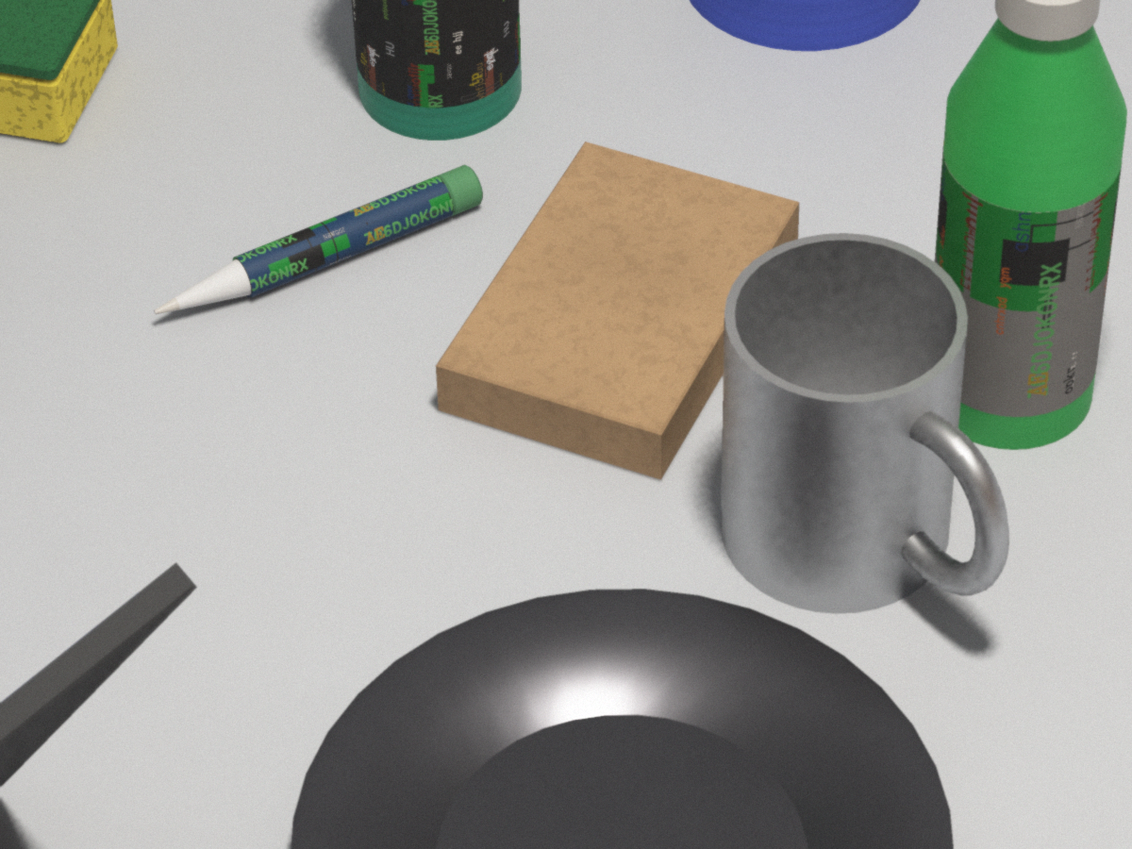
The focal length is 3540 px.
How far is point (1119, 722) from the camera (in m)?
1.04
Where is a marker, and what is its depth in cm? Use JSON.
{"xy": [336, 239], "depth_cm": 117.3}
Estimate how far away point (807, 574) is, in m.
1.06
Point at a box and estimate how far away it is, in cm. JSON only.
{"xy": [612, 309], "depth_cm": 113.3}
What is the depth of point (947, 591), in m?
1.05
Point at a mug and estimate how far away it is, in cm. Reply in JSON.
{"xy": [850, 460], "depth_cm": 102.3}
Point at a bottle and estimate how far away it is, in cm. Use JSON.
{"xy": [1031, 218], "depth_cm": 104.6}
